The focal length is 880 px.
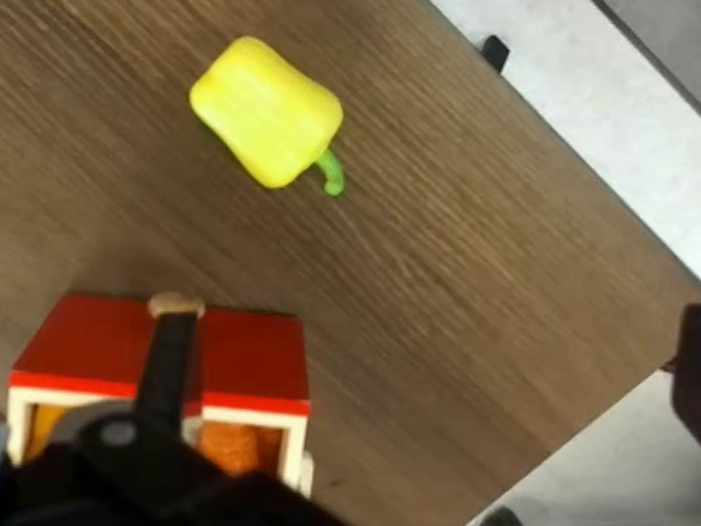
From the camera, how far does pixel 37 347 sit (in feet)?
1.157

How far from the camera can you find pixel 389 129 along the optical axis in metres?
0.392

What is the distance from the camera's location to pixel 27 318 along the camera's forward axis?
0.416 m

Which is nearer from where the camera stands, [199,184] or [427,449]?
[199,184]

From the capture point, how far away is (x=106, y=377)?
1.104 feet

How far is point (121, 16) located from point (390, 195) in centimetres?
14.2

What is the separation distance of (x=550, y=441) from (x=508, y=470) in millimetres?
26

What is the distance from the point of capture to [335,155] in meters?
0.395

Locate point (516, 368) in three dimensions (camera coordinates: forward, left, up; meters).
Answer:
(0.437, -0.080, -0.051)

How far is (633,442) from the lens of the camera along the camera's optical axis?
1.292m

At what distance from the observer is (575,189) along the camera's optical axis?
1.330 ft

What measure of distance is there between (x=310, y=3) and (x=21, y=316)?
7.91 inches

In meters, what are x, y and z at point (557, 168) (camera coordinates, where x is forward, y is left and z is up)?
(0.402, -0.093, 0.043)

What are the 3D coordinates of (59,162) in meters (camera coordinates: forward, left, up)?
(0.389, 0.132, 0.045)

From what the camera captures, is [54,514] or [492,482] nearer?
[54,514]

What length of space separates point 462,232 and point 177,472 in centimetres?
31.7

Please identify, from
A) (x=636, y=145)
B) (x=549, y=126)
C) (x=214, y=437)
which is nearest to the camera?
(x=214, y=437)

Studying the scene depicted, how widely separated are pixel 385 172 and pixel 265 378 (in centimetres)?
11.0

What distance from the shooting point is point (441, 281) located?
16.49 inches

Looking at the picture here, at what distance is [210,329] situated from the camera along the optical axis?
39.8 cm

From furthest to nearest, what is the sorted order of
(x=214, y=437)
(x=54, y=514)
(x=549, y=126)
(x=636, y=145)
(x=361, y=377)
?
(x=636, y=145), (x=361, y=377), (x=549, y=126), (x=214, y=437), (x=54, y=514)

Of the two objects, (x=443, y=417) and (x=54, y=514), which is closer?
(x=54, y=514)

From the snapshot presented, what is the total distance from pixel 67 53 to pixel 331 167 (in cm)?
12.6
